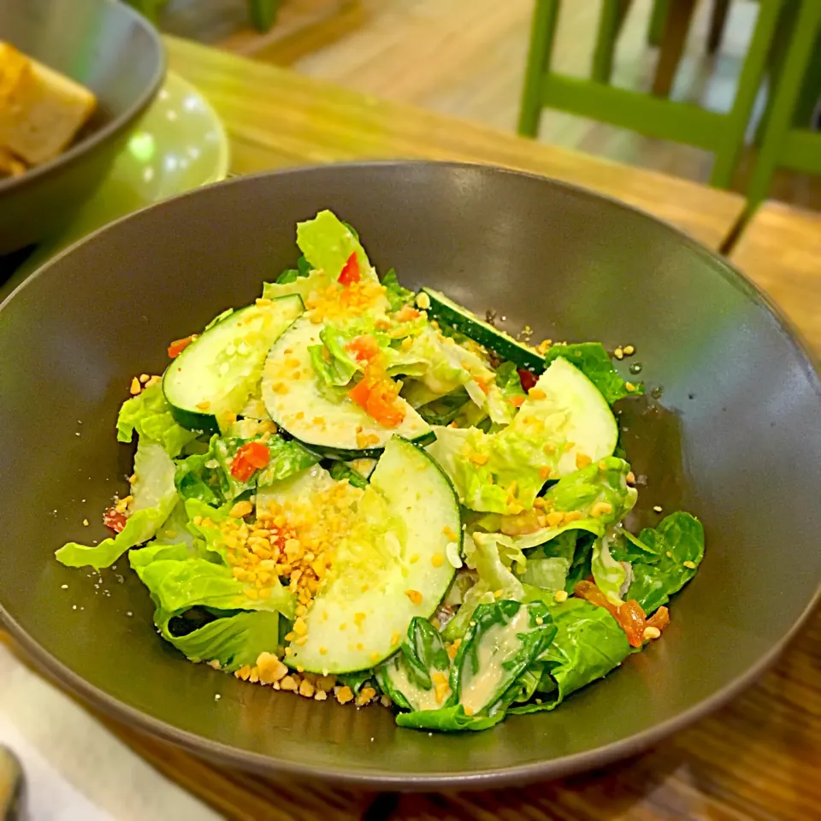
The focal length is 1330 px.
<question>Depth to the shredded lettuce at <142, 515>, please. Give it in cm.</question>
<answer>36.1 cm</answer>
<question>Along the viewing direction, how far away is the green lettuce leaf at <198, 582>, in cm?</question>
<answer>33.9 cm</answer>
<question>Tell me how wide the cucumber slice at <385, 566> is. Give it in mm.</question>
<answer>39 mm</answer>
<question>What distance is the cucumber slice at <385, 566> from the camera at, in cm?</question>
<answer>34.7 cm</answer>
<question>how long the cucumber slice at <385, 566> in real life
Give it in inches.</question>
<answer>2.4 in</answer>
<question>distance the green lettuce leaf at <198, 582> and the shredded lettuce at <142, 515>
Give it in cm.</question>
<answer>3.3 cm</answer>
